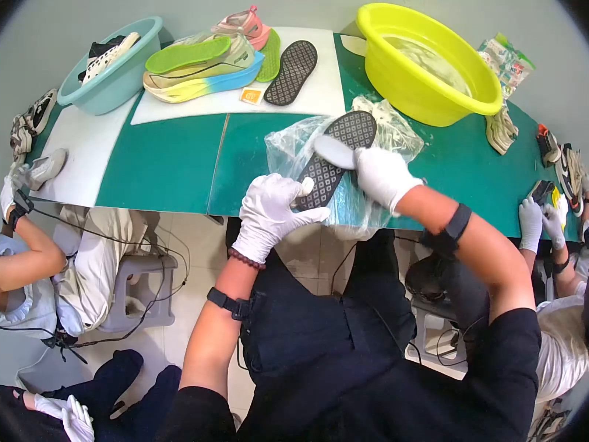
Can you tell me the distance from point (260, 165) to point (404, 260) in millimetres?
1022

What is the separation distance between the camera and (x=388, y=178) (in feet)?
0.996

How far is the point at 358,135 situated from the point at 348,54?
28.5cm

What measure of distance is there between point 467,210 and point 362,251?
52.9 cm

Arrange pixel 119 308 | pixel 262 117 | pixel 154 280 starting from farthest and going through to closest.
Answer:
pixel 154 280 > pixel 119 308 > pixel 262 117

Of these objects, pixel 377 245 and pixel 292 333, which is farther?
pixel 377 245

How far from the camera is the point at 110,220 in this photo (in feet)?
1.811

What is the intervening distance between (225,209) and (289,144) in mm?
169

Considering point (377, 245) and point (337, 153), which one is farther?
point (377, 245)

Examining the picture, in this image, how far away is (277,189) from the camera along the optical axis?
0.341 meters

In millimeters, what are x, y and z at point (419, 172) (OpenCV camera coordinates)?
(265, -101, 417)

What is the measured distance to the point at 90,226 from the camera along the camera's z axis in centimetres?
48.7

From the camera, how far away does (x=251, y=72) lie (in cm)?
39.3

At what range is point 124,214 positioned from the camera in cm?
62.5

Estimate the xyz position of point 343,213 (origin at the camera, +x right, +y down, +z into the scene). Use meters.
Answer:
(0.085, -0.013, 0.388)

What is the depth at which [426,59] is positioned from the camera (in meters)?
0.420

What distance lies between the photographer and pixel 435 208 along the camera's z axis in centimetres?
26.8

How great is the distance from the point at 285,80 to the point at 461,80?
49.6cm

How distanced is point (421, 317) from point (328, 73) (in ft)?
3.634

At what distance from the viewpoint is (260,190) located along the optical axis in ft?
1.132

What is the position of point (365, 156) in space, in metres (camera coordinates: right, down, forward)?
(0.112, -0.102, 0.336)

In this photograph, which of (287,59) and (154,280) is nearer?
(287,59)

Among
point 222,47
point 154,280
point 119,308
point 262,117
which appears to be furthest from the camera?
point 154,280
